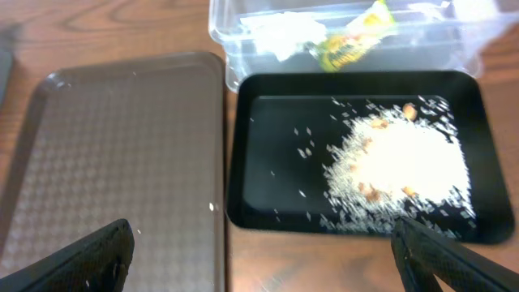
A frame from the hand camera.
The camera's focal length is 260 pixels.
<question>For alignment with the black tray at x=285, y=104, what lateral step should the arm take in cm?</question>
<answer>3.6cm to the right</answer>
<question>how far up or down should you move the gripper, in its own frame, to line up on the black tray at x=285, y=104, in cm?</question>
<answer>2.6cm down</answer>
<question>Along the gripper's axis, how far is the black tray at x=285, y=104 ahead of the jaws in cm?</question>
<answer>27.1cm</answer>
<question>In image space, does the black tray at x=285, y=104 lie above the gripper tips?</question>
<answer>yes</answer>
